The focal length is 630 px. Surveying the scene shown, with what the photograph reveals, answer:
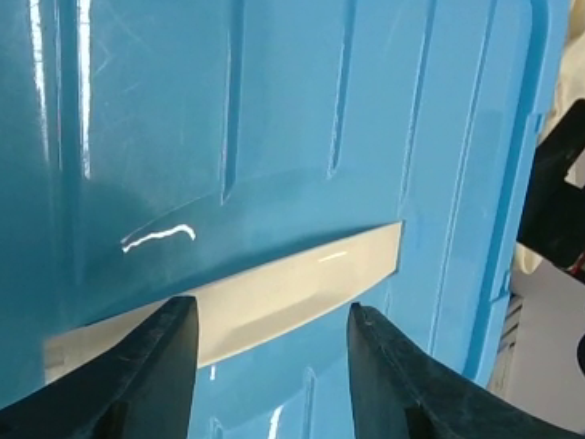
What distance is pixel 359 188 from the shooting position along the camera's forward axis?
182 mm

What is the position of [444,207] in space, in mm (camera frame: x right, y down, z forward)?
(55, -4, 229)

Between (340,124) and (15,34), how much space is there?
8.7cm

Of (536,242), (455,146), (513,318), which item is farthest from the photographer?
(513,318)

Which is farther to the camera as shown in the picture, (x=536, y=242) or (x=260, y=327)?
(x=536, y=242)

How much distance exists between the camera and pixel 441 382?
0.094 metres

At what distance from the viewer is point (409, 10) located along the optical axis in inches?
6.62

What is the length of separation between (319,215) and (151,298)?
0.186 ft

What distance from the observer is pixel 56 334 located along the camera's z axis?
116 mm

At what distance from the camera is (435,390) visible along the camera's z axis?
0.295 ft

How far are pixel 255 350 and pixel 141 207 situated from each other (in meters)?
0.071

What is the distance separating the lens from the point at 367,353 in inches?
4.46

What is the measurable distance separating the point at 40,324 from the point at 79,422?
0.043 metres

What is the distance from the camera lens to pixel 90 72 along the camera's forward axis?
107mm

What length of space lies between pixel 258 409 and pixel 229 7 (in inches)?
4.62

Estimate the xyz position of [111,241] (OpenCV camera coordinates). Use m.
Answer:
(-0.035, 0.004, 0.120)

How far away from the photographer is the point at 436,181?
0.215 meters

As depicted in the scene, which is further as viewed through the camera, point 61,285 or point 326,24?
point 326,24

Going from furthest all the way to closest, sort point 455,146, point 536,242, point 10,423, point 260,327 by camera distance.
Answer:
point 536,242 > point 455,146 > point 260,327 > point 10,423

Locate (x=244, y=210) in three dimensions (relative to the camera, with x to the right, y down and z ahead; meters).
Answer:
(-0.011, -0.002, 0.148)

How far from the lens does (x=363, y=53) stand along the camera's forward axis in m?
0.161

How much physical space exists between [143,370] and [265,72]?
2.81 inches

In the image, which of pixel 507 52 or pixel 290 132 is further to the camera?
pixel 507 52
